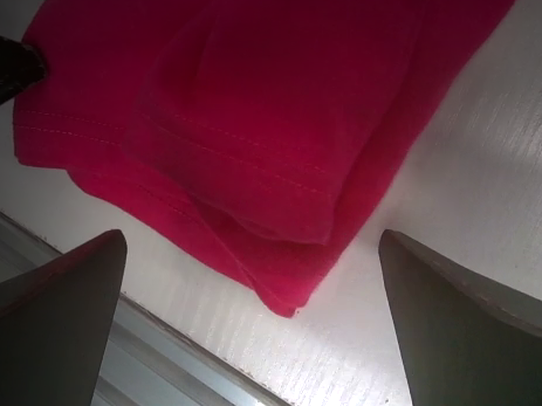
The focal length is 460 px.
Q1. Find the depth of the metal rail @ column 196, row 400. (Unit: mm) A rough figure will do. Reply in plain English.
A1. I'd estimate 188 mm.

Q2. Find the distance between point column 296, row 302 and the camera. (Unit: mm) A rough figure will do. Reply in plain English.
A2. Maybe 154 mm.

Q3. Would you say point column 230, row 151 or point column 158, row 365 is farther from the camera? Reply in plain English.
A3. Point column 158, row 365 is further away.

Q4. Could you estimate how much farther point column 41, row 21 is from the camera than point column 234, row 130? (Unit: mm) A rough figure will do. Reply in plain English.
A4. Depth difference is 34 mm.

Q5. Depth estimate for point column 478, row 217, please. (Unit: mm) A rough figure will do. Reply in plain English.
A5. Maybe 141 mm.

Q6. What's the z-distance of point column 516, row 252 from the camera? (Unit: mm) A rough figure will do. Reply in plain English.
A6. It's roughly 138 mm from the lens.

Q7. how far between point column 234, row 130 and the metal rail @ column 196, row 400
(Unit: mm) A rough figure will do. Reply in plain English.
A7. 118 mm

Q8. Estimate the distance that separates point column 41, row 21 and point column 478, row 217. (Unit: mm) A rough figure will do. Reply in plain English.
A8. I get 171 mm.

